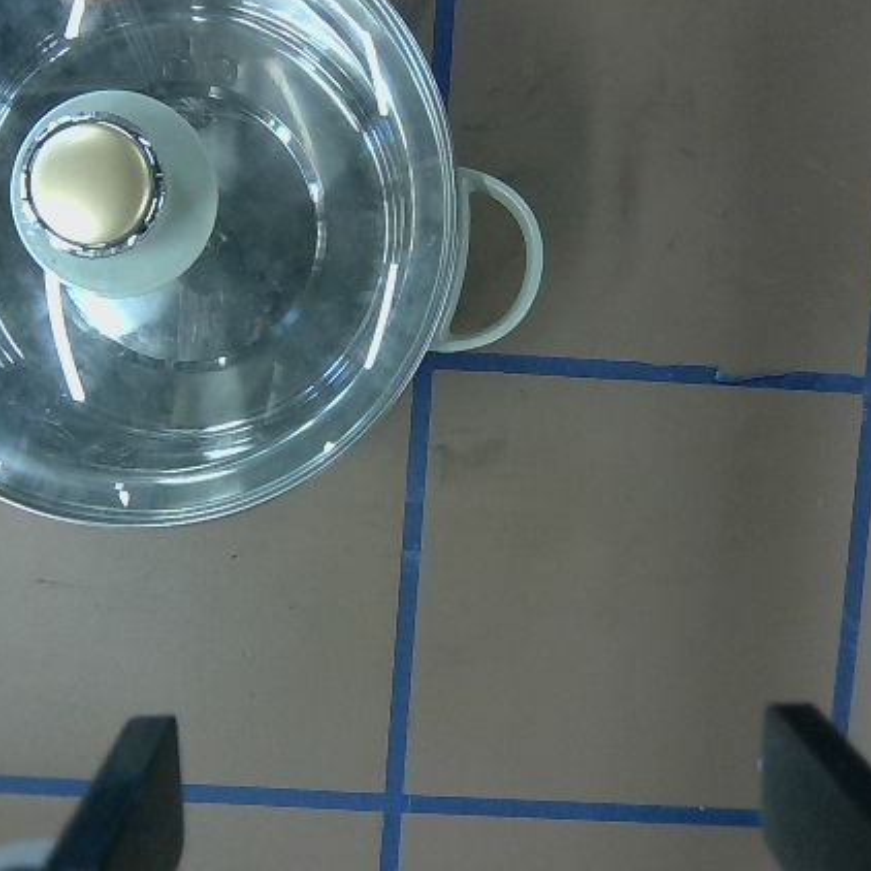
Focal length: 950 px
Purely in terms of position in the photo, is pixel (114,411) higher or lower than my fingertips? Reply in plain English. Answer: Pixel (114,411) is higher in the photo.
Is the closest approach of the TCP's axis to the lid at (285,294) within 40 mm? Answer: nope
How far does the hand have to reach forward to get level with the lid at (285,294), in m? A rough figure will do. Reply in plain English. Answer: Looking down the gripper's axis, the fingertips are behind the lid at (285,294) by 0.30 m.
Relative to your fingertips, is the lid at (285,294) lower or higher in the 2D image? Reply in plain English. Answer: The lid at (285,294) is higher in the 2D image.
